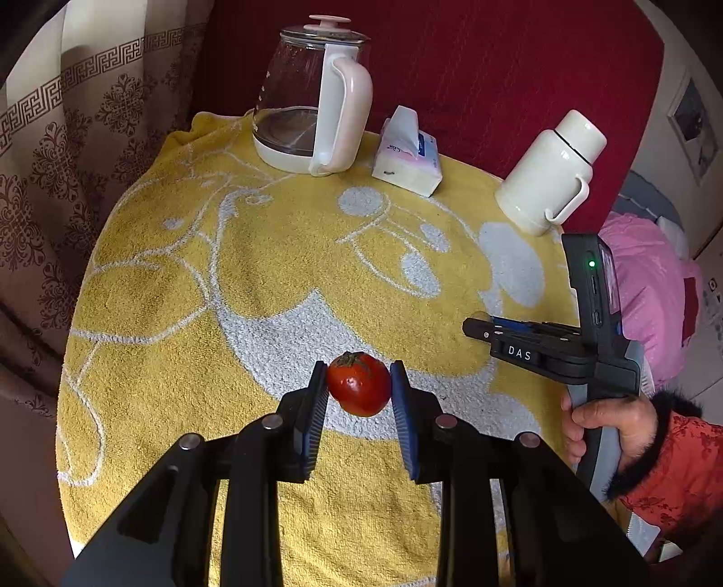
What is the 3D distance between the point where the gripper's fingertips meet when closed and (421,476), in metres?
0.071

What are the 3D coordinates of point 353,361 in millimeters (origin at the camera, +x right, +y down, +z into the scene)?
(-2, 26, 113)

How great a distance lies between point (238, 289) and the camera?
22.5 centimetres

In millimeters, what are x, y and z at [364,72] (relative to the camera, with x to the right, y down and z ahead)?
(6, -213, 199)

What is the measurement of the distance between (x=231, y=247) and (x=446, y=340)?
226 mm

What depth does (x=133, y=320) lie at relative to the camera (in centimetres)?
17.9

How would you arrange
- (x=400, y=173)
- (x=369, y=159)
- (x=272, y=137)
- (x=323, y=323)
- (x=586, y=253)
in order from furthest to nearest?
(x=369, y=159), (x=400, y=173), (x=272, y=137), (x=323, y=323), (x=586, y=253)

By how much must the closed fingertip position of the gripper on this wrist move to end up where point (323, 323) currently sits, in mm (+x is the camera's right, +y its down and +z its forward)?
(-30, -13, 107)

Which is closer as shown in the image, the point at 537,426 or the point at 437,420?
the point at 437,420

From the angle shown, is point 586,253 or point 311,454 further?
point 586,253

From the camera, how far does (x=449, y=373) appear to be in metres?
0.247

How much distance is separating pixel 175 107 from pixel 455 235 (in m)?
0.777

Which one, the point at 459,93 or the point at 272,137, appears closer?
the point at 272,137

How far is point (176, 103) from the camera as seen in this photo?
490mm

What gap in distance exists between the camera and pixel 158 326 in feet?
0.624

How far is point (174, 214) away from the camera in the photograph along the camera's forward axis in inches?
9.40

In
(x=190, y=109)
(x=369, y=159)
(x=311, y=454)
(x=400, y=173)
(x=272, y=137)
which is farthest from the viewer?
(x=190, y=109)

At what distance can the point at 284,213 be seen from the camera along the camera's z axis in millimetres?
283

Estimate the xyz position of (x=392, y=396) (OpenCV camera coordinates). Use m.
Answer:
(0.015, 0.042, 0.115)

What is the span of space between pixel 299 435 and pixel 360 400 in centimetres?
4.1

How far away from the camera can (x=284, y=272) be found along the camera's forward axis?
0.817ft

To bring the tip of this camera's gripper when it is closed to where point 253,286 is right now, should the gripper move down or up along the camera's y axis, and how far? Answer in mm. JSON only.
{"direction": "up", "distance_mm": 45}

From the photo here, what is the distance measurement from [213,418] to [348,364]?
0.434 feet

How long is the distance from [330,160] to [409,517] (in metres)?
0.350

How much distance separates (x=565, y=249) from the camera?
15.3 cm

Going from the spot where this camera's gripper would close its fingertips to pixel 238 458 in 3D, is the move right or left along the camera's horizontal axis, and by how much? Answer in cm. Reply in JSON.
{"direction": "left", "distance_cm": 3.2}
